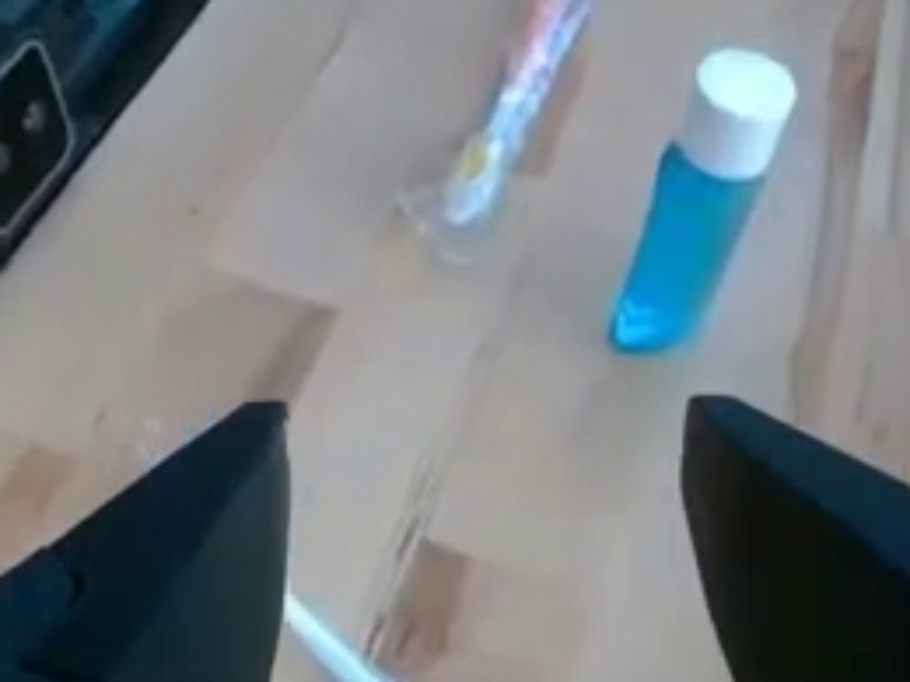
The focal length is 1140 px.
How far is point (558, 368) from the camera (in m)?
0.307
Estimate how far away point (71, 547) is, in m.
0.074
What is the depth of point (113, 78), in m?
0.370
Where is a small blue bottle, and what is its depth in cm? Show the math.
Location: (712, 169)
Endpoints: (657, 189), (745, 224)
Size in pixels = √((745 - 657)² + (224 - 189)²) = 95 px
Physical size ≈ 2.3 cm
Depth = focal length × physical size / size in pixels = 1140 × 2.3 / 95 = 27.6 cm
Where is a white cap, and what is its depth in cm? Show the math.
Location: (743, 85)
Endpoints: (719, 176), (756, 52)
Size in pixels = √((756 - 719)² + (176 - 52)²) = 129 px
Physical size ≈ 2.9 cm
Depth = focal length × physical size / size in pixels = 1140 × 2.9 / 129 = 25.6 cm
